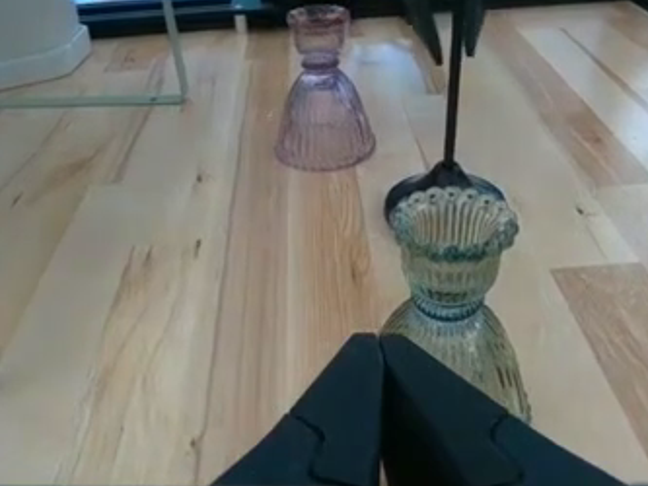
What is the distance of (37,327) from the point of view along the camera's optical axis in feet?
1.006

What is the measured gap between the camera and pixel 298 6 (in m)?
0.428

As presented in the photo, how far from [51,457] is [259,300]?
11.7 centimetres

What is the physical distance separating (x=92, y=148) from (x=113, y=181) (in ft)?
0.200

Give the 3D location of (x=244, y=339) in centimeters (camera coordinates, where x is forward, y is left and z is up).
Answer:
(29.2, 3.7, -4.5)

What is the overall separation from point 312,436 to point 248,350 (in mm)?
222

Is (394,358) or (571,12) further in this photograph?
(571,12)

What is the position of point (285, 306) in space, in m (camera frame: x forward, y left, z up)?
(0.309, 0.019, -0.031)

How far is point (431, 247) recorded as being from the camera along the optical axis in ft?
0.640

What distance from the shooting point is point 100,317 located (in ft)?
1.016

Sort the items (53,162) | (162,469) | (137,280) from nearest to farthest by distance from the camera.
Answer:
(162,469) < (137,280) < (53,162)

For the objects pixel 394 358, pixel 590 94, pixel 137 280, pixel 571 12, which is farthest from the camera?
pixel 571 12

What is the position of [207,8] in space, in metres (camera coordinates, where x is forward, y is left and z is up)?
(0.691, 0.127, 0.255)

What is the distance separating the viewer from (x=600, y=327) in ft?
0.935

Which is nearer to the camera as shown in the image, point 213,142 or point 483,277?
point 483,277

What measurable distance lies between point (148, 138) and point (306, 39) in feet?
0.471

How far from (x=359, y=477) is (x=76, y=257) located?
1.072 feet

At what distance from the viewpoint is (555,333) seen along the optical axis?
0.283 m

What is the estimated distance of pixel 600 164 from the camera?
40.5 centimetres

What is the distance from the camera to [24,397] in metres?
0.270

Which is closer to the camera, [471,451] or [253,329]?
[471,451]

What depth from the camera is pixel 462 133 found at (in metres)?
0.453

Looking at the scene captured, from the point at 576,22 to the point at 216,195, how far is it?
0.451m
